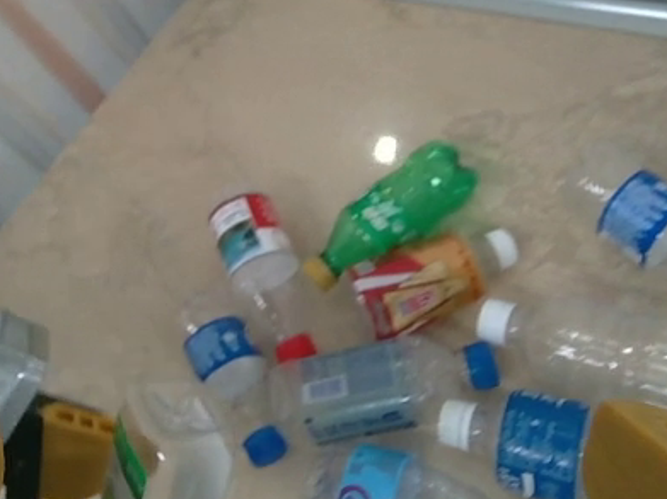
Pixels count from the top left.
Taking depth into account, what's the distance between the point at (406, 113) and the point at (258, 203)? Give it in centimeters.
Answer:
approximately 18.0 centimeters
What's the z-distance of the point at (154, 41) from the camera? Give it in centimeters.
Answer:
approximately 86.4 centimeters
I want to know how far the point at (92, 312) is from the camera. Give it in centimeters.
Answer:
approximately 66.9 centimeters
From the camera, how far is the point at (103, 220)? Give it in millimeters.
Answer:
approximately 729 millimeters
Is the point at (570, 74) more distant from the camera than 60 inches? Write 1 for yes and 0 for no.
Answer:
0
